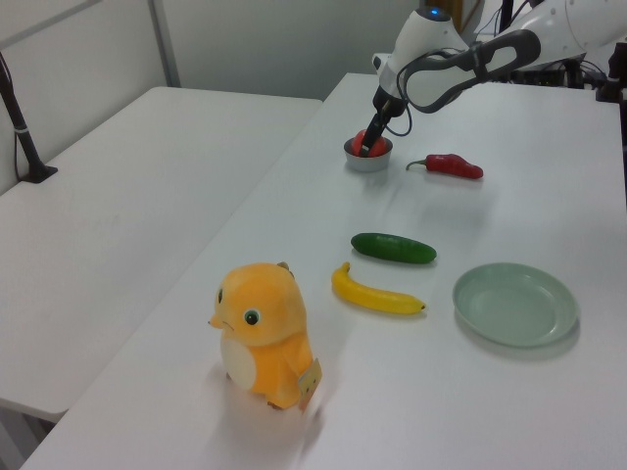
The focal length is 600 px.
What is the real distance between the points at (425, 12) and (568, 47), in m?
0.288
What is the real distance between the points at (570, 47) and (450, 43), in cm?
23.7
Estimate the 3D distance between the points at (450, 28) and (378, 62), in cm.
18.5
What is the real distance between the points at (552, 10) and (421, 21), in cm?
24.7
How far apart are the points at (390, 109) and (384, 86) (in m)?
0.053
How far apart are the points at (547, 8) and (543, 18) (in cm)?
1.8
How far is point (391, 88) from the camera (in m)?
1.244
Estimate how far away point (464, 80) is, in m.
1.063
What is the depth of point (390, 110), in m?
1.286
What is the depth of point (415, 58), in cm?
118.1
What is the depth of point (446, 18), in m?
1.147
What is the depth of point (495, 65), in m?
1.025
